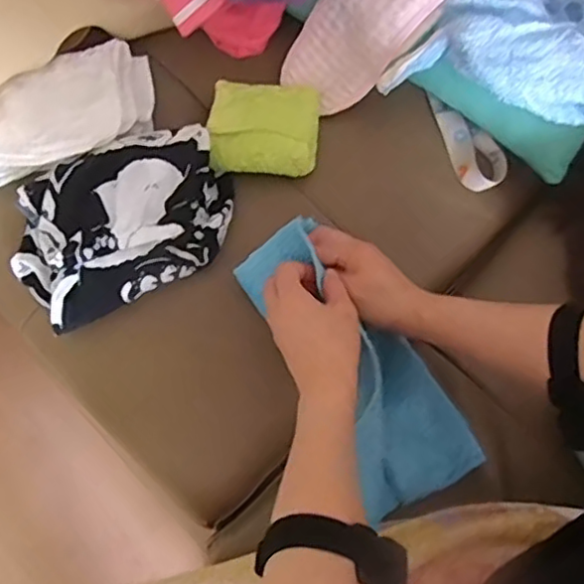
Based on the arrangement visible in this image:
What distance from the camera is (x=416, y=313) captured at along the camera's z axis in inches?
20.19

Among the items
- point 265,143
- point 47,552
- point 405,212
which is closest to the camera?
point 265,143

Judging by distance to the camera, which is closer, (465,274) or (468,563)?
(468,563)

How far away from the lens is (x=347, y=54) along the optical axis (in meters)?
0.622

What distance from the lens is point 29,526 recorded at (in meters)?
0.929

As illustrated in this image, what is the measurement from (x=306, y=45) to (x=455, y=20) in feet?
0.471

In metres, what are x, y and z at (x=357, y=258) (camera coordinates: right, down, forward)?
(0.055, -0.028, 0.546)

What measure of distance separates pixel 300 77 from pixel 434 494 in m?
0.410

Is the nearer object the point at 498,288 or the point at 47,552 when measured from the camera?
the point at 498,288

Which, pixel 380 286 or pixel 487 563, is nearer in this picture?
pixel 487 563

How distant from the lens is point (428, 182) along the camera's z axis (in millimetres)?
639

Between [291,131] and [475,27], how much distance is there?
0.179 meters

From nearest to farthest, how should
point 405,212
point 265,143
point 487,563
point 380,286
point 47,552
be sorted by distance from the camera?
point 487,563
point 380,286
point 265,143
point 405,212
point 47,552

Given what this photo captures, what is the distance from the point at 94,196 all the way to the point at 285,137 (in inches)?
6.93

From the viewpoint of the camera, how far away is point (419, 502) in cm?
55.5

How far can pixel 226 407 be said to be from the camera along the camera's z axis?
590 millimetres

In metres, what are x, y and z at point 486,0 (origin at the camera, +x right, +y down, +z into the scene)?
(0.168, -0.252, 0.560)

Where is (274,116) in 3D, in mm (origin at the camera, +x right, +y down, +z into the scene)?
(-16, -159, 583)

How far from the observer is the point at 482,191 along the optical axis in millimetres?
626

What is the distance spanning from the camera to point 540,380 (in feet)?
1.468

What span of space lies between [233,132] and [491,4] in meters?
0.248

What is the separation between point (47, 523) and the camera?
3.063ft

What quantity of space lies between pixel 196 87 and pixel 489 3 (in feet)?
0.939
